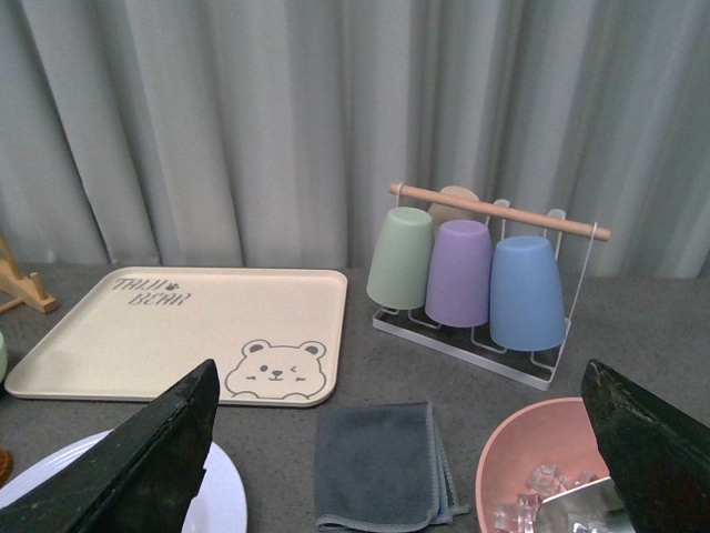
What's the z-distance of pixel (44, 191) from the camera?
683 millimeters

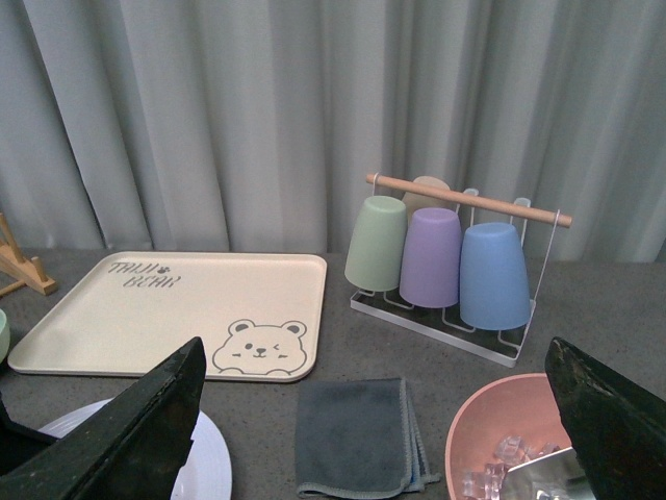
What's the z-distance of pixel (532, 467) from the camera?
319 millimeters

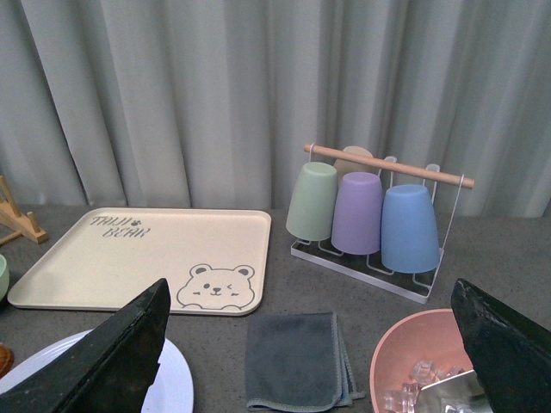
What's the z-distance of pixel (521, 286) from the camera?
529 millimeters

